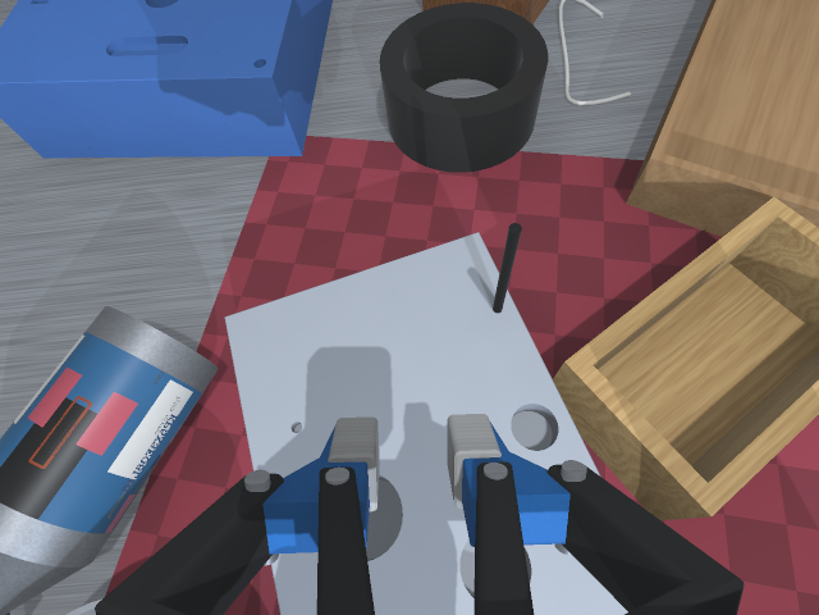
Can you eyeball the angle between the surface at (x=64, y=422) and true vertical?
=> 77 deg.
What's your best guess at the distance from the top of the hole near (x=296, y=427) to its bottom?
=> 0.005m.
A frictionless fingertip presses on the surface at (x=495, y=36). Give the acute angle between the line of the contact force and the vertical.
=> 90 deg.
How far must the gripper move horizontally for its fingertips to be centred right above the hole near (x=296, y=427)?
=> 0.063m.
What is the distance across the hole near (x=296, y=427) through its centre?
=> 0.005m.
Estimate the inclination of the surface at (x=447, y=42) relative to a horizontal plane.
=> 90 deg.
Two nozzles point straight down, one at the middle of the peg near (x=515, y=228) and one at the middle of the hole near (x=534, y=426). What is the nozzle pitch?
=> 0.058m.
